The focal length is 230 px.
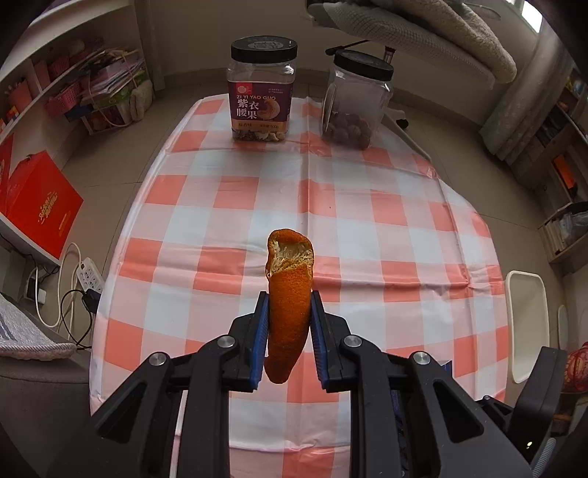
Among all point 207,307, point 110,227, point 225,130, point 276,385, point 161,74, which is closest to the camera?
point 276,385

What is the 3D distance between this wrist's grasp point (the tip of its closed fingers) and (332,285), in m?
0.132

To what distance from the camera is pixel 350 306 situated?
0.802 feet

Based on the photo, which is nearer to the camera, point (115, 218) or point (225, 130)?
point (225, 130)

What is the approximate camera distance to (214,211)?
286mm

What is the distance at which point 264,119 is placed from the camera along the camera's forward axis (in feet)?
1.029

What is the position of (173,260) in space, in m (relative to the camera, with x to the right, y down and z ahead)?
(-0.142, 0.021, 0.251)

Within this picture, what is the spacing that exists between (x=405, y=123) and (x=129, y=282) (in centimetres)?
115.4

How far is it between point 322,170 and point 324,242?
0.121 m

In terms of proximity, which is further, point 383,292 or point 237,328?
point 383,292

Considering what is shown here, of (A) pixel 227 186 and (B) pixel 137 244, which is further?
(A) pixel 227 186

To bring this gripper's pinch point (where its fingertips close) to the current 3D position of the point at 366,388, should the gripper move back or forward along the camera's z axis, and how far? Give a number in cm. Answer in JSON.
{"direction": "back", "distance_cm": 7.7}

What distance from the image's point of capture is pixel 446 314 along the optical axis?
24.4cm

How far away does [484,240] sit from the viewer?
0.306 m

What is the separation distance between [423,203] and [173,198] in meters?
0.390

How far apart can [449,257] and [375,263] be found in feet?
0.448

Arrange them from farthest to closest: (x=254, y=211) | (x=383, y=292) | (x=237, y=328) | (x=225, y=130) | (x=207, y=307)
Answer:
(x=225, y=130) > (x=254, y=211) > (x=383, y=292) > (x=207, y=307) > (x=237, y=328)

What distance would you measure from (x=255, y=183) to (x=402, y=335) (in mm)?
279

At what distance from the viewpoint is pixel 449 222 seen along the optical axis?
311 millimetres

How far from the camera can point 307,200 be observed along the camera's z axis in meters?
0.302

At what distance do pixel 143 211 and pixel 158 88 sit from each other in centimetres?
108.0

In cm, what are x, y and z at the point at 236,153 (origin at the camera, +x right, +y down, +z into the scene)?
(-8.5, -14.3, 33.7)

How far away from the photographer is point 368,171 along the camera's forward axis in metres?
0.340

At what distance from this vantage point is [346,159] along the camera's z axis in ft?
1.137

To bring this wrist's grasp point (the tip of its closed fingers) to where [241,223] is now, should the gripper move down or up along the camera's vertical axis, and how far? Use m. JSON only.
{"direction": "up", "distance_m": 0.061}

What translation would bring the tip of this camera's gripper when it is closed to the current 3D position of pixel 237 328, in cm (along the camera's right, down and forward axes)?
(-2.2, 0.1, -4.1)

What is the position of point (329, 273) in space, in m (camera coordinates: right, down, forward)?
(0.047, 0.035, 0.258)
